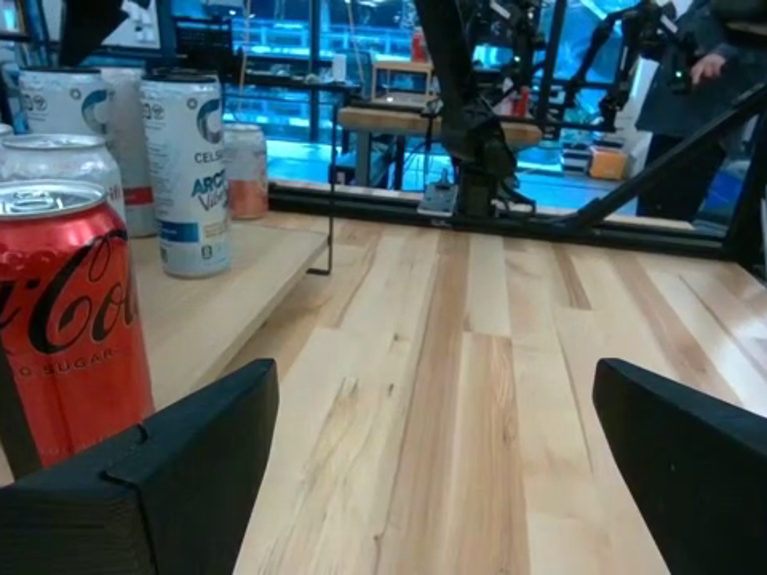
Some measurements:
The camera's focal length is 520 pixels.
- Please estimate how far the red cans @ [34, 304] lies ahead of the gripper tips along its pointing axis.
A: 8.1 centimetres
B: 17.4 centimetres
- A
- Tell me whether the red cans @ [34, 304] sits left of the fingers.
A: No
B: Yes
- B
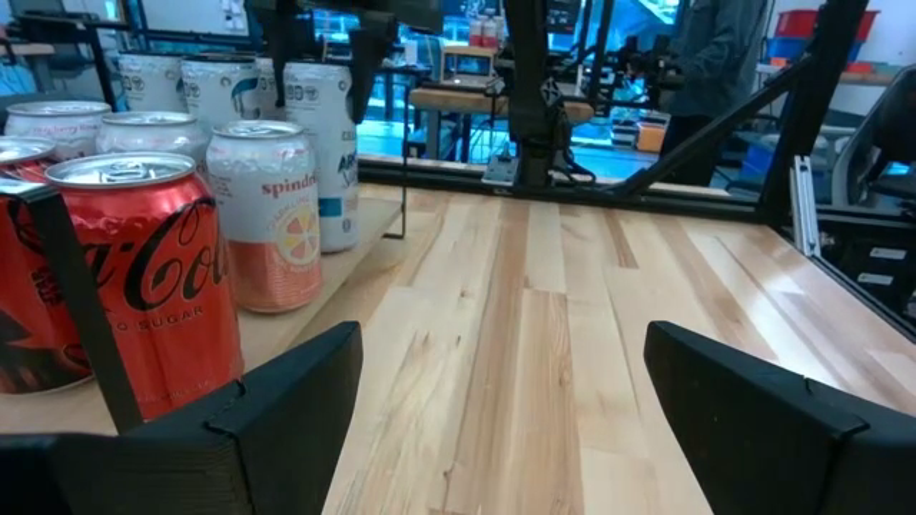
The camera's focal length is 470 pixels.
- Please estimate how far the red can @ [136, 272] lies ahead of the gripper tips along its pointing axis.
A: 12.8 centimetres
B: 8.1 centimetres
- B
- Tell me whether the red can @ [136, 272] sits left of the fingers.
A: No
B: Yes
- B
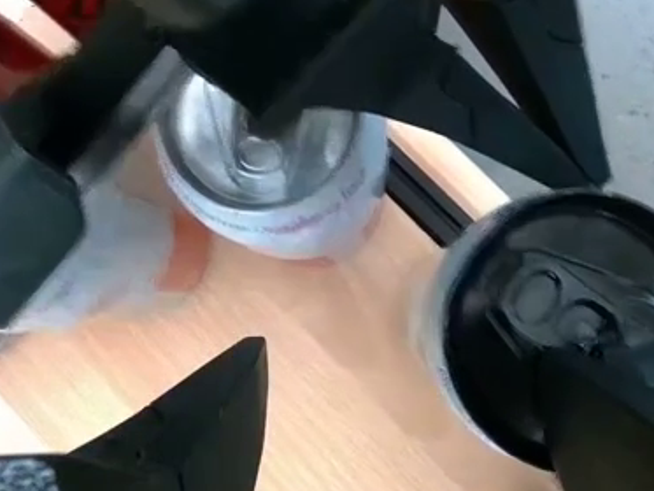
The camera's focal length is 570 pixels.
- Tell me whether the black-topped can @ [581, 330] sits left of the fingers.
A: No
B: Yes
- A
